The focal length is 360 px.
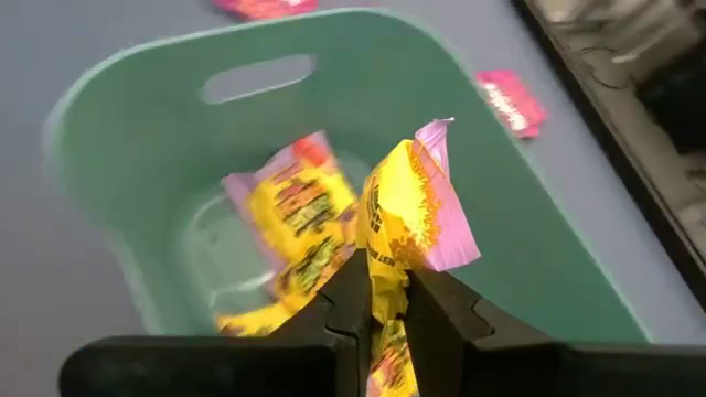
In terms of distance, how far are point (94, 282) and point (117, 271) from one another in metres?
0.013

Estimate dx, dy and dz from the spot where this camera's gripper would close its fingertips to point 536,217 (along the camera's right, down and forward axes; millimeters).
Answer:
(83, -9, 76)

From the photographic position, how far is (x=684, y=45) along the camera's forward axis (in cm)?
191.6

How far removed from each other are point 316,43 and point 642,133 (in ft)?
7.685

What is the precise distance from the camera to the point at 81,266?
0.680ft

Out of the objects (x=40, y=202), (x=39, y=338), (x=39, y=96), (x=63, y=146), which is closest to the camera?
(x=63, y=146)

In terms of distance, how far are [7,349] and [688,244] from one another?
0.548m

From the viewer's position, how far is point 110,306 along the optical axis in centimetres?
20.5

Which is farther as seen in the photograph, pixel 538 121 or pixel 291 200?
pixel 538 121

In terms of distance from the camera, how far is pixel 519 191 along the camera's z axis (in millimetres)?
188

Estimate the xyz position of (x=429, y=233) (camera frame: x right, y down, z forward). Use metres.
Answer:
(0.019, 0.009, 0.093)

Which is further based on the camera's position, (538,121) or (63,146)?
(538,121)

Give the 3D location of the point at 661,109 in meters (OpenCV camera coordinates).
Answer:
(1.684, -0.496, 1.945)

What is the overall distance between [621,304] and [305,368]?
0.185m

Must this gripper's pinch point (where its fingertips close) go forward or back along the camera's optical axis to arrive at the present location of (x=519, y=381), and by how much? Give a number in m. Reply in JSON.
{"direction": "back", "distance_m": 0.065}

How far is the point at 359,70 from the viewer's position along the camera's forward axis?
210 mm

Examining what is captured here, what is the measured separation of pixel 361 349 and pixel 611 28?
2.864m

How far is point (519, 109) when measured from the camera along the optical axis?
0.365m

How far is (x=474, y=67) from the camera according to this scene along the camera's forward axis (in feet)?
1.236

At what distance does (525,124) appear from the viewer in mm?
358

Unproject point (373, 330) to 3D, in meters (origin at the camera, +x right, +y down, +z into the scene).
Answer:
(0.004, 0.033, 0.090)

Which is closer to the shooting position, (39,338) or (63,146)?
(63,146)

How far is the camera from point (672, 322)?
0.331 m

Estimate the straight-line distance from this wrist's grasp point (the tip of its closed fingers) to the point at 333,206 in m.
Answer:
0.143

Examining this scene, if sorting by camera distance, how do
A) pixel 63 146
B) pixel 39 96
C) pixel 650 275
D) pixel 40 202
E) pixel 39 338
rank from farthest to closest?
pixel 650 275 > pixel 39 96 > pixel 40 202 > pixel 39 338 > pixel 63 146

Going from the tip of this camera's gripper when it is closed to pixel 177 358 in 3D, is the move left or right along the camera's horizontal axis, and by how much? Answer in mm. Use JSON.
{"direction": "left", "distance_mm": 28}

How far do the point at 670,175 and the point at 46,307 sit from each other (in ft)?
8.087
